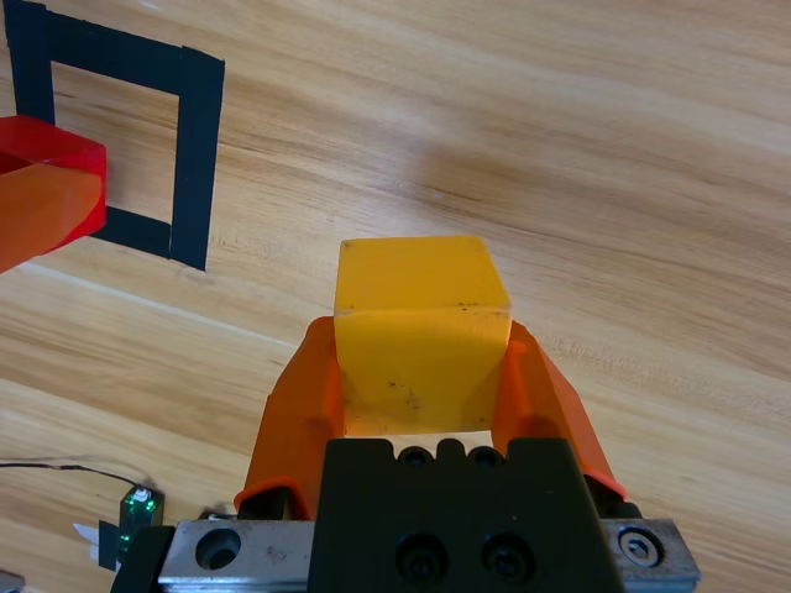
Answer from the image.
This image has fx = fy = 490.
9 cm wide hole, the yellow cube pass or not yes
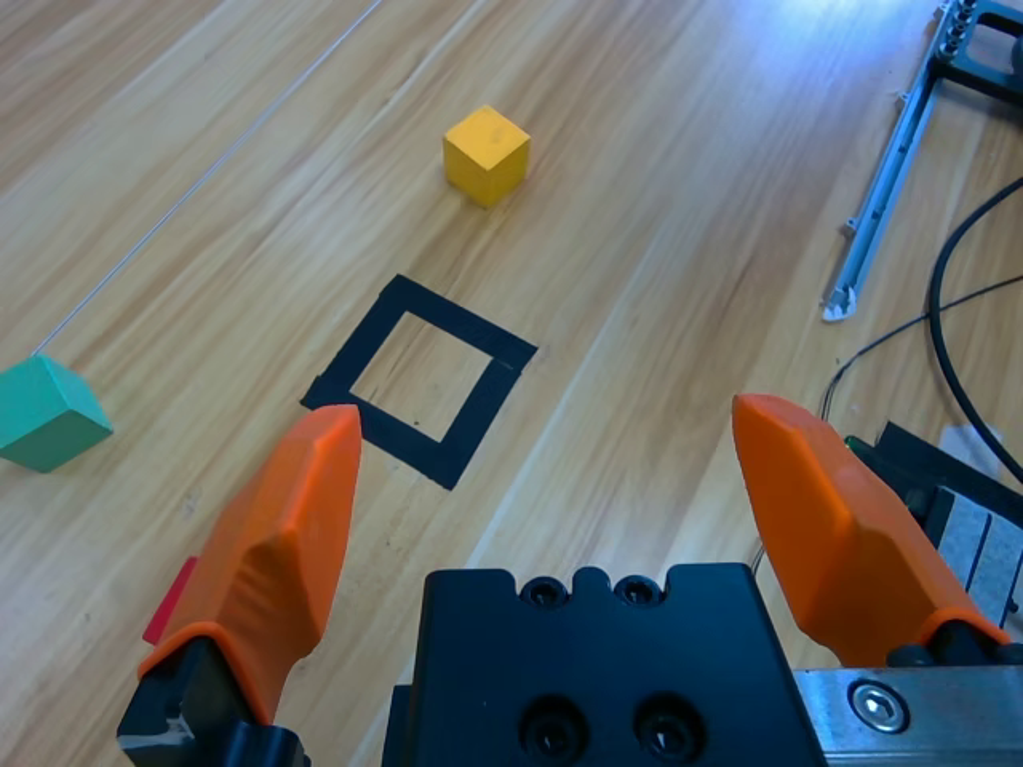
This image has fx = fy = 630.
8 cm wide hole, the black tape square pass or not no
